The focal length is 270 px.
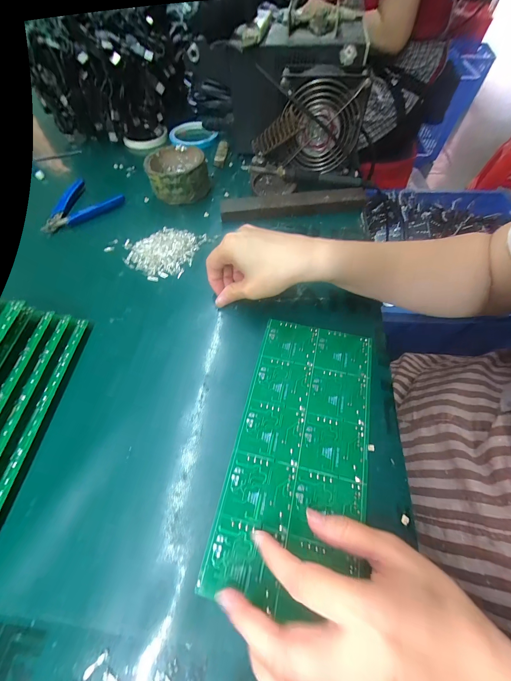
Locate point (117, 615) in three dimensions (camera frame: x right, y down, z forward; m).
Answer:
(-0.092, 0.183, 0.177)

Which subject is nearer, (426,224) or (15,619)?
(15,619)

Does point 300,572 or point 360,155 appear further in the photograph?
point 360,155

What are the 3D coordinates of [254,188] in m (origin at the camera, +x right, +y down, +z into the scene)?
(-0.001, -0.229, 0.410)

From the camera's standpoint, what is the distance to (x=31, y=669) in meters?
0.165

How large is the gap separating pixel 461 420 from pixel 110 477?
0.327 m

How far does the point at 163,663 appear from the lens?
0.166 metres

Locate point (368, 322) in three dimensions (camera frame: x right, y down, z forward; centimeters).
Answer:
(13.0, -1.9, 30.9)

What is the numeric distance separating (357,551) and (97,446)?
0.218 metres

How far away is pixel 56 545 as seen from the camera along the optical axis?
0.193 m

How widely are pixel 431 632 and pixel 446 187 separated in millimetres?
2358

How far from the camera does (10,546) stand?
194mm

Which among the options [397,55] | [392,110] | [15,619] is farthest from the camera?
[392,110]

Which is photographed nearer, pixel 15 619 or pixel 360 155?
pixel 15 619

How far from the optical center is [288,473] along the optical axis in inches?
8.41

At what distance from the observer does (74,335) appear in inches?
11.08

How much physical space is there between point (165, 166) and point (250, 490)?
1.509 ft

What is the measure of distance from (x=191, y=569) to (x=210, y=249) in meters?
0.334

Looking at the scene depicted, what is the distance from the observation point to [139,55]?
410mm

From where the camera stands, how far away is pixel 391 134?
825mm

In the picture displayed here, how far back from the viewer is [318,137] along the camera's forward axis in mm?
392

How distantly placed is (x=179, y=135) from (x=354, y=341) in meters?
0.502

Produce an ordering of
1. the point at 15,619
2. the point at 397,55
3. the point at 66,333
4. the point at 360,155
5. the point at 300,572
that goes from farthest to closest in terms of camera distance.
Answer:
the point at 360,155
the point at 397,55
the point at 66,333
the point at 15,619
the point at 300,572
